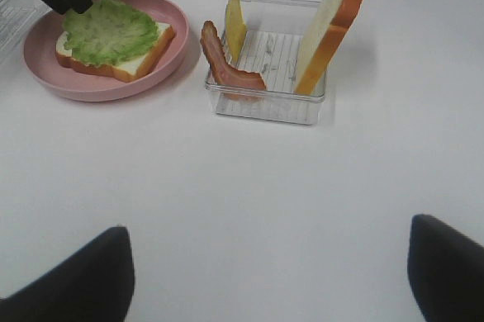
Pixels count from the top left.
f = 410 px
Input: How much distance separates the camera from the bacon?
a. 466 millimeters
b. 219 millimeters
Output: a
Input: In this wrist-cam shot, is the bacon right of the fingers?
a. Yes
b. No
Output: b
